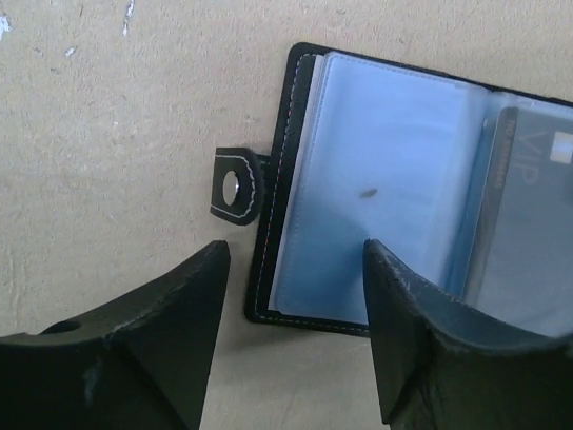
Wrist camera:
Query: After a horizontal flip of this frame, like a selfie preview, where would the grey credit card located at x=551, y=209 appear: right or left?
Result: left
Query: With respect to the grey credit card located at x=551, y=209, does a leftward slide of the gripper in the camera image move it away from it or toward it?
Result: away from it
